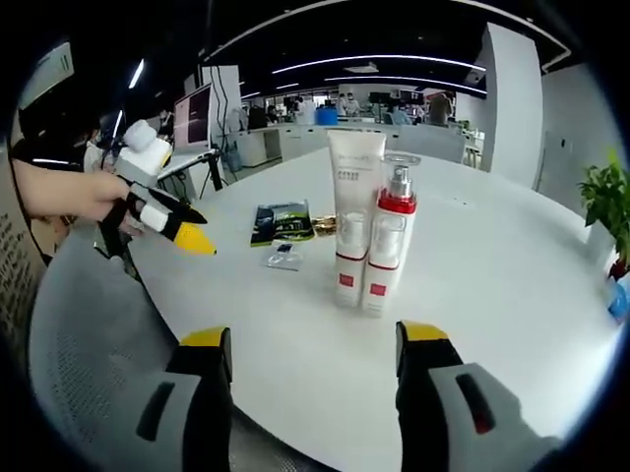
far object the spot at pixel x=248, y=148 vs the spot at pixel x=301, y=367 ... spot at pixel x=248, y=148
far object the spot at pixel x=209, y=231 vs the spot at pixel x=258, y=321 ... spot at pixel x=209, y=231
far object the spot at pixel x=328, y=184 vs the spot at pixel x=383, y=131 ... spot at pixel x=383, y=131
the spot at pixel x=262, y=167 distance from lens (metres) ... 3.41
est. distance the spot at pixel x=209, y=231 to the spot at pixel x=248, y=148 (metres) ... 3.43
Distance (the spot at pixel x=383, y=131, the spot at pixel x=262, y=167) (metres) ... 2.15
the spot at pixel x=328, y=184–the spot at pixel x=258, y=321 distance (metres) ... 0.45
